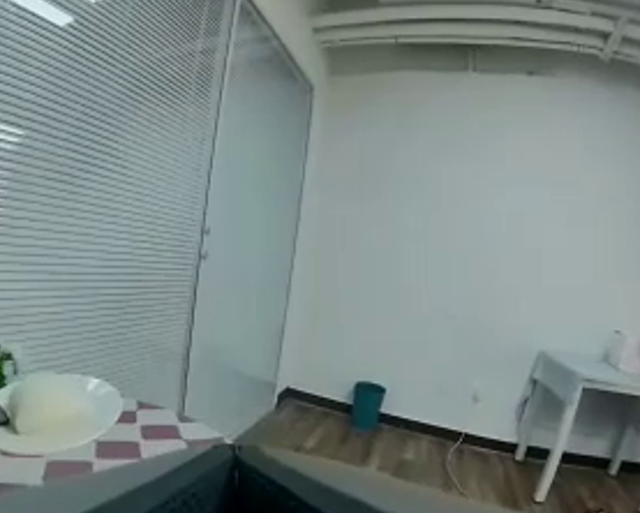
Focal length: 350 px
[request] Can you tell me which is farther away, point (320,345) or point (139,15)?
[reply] Point (320,345).
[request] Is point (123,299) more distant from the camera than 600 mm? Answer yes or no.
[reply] Yes.
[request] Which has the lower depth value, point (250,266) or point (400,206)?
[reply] Point (250,266).
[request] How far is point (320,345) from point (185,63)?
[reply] 2030 mm.
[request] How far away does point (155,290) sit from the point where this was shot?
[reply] 1158 mm.
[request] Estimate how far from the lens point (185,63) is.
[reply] 1170 mm.
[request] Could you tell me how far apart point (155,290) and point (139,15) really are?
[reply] 959 mm.
